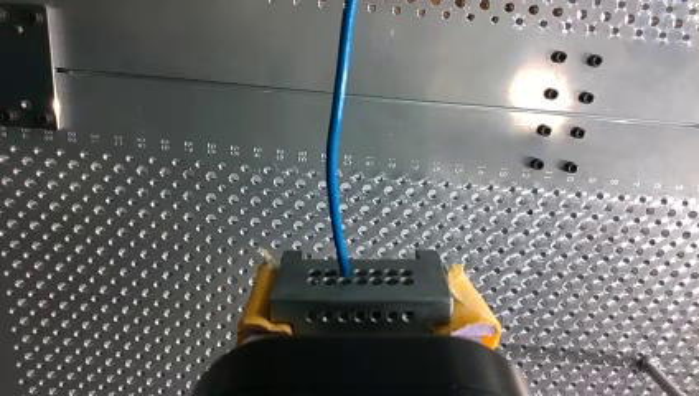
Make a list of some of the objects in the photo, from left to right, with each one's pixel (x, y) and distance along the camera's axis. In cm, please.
- black screw: [7, 116]; 42.0 cm
- black metal plate: [27, 86]; 41.5 cm
- black screw: [37, 18]; 39.7 cm

